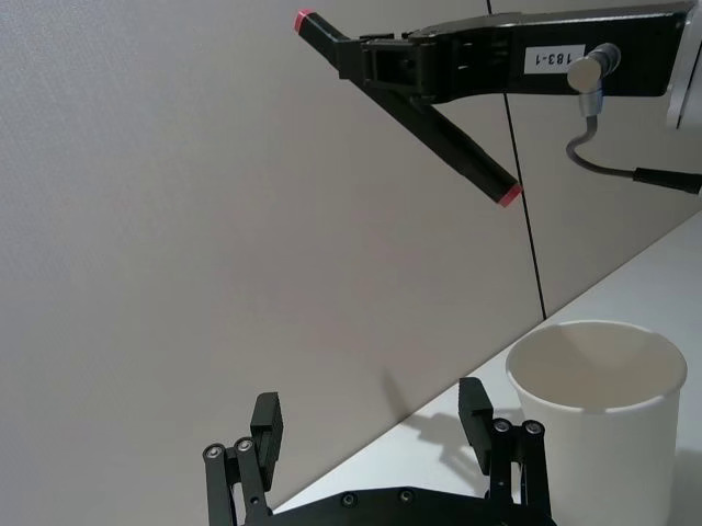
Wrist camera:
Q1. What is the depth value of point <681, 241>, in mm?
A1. I'd say 593 mm.

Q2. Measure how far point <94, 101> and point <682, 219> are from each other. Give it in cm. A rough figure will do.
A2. It's about 77 cm.

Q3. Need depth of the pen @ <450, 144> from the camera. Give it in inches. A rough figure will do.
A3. It's roughly 8 in from the lens.

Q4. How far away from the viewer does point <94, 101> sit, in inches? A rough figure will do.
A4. 10 in, roughly.

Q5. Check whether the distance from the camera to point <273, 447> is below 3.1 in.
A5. No.

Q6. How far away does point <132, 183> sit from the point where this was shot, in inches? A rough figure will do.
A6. 11 in, roughly.

